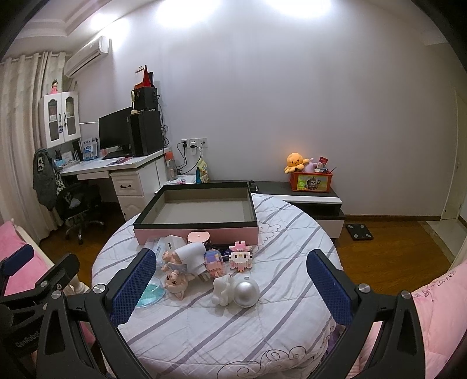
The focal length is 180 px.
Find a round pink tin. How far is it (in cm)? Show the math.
Position in the image: (198, 237)
Opposite edges: (187, 236), (210, 237)
Apparent size = √((210 - 187)² + (237 - 236)²) = 23 px
Actual size ≈ 4.5 cm
Depth = focal length · actual size / apparent size = 180 · 4.5 / 23 = 35.2 cm
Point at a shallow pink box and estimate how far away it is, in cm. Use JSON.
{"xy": [196, 210], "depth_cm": 52.6}
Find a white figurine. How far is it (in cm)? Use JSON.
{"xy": [222, 290], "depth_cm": 23.9}
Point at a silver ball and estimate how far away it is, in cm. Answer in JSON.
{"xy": [247, 293], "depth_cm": 23.6}
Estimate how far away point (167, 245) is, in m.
0.331
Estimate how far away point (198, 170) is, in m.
1.450
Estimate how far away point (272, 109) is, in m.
1.311
